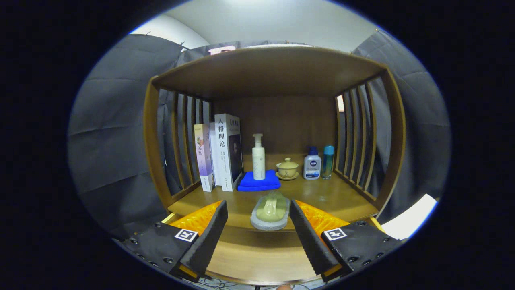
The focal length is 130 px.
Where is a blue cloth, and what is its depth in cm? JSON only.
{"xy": [249, 184], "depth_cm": 39.9}
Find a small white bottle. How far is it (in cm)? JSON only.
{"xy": [312, 160], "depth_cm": 44.1}
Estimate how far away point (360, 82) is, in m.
0.233
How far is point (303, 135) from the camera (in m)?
0.517
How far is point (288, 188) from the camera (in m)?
0.401
